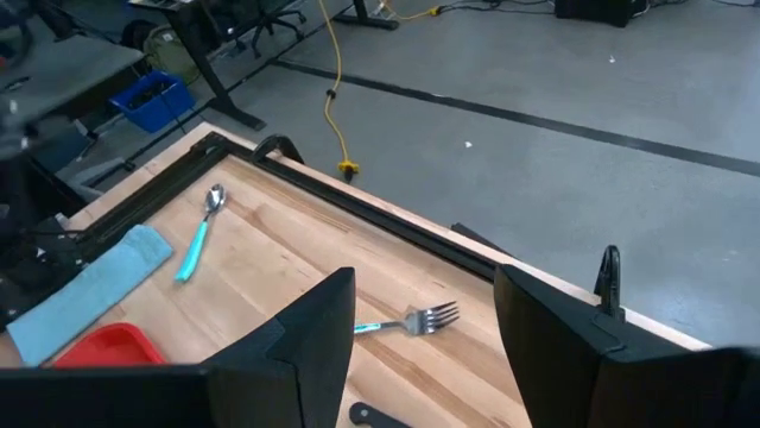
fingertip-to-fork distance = 0.339 m.
